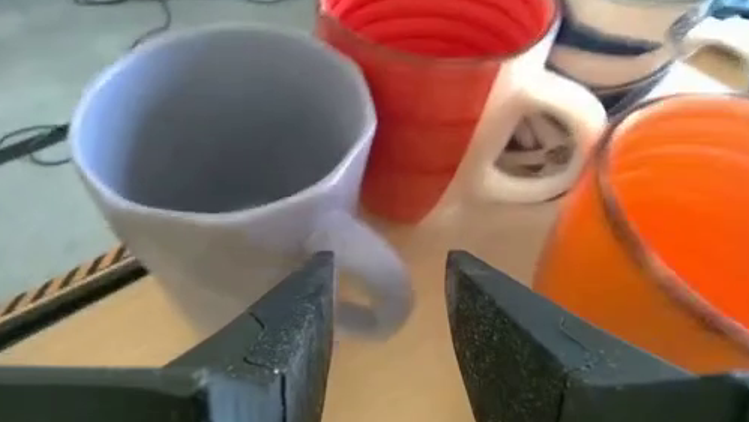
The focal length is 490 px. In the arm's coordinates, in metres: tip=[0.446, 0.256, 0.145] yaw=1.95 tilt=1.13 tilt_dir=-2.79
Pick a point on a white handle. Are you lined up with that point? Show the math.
White handle: at (366, 259)
Where the gripper would land if lowered vertically: (357, 415)
Error right in the picture ≈ -0.004 m
Error up in the picture ≈ 0.012 m
Picture right, in the arm's axes = (cos(yaw), sin(yaw)) = (cos(1.95), sin(1.95)) = (-0.370, 0.929)
Picture up, in the arm's axes = (-sin(yaw), cos(yaw)) = (-0.929, -0.370)
Move = error right × picture right + error up × picture up = -0.004 × (-0.370, 0.929) + 0.012 × (-0.929, -0.370) = (-0.010, -0.008) m
Goal = tip + move = (0.446, 0.256) + (-0.010, -0.008) = (0.436, 0.248) m
Distance to move = √((-0.010)² + (-0.008)²) = 0.013 m
Lined up (within 0.02 m)? 0.013 < 0.02, so yes
